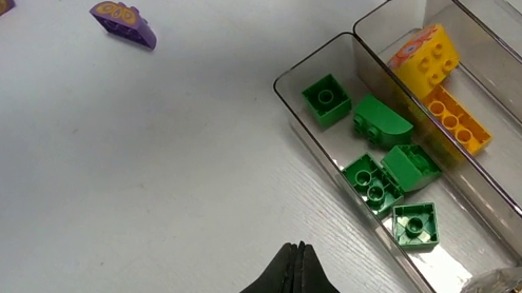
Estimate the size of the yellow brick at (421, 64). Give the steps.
Real size ≈ 5.1 cm
Endpoints: (403, 83), (448, 38)
Apparent size = √((448 − 403)² + (83 − 38)²) = 64 px
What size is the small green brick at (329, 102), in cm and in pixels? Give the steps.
Real size ≈ 3.7 cm
Endpoints: (316, 83), (340, 119)
Apparent size = √((340 − 316)² + (119 − 83)²) = 43 px
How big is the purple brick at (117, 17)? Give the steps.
Real size ≈ 6.3 cm
Endpoints: (93, 8), (153, 32)
Apparent size = √((153 − 93)² + (32 − 8)²) = 65 px
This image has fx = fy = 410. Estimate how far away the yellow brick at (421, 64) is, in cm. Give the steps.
Distance from the camera = focal length × real size ÷ apparent size = 410 × 5.1 ÷ 64 = 32.7 cm
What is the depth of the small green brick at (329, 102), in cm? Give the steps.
Distance from the camera = focal length × real size ÷ apparent size = 410 × 3.7 ÷ 43 = 35.3 cm
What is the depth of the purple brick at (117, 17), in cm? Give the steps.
Distance from the camera = focal length × real size ÷ apparent size = 410 × 6.3 ÷ 65 = 39.7 cm
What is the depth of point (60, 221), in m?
0.389
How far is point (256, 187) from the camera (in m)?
0.369
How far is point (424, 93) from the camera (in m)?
0.330
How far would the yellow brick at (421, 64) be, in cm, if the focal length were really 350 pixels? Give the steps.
Distance from the camera = focal length × real size ÷ apparent size = 350 × 5.1 ÷ 64 = 27.9 cm
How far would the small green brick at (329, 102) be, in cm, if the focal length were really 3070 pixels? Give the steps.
Distance from the camera = focal length × real size ÷ apparent size = 3070 × 3.7 ÷ 43 = 264.2 cm
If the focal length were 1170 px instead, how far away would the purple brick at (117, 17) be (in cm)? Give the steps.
Distance from the camera = focal length × real size ÷ apparent size = 1170 × 6.3 ÷ 65 = 113.4 cm
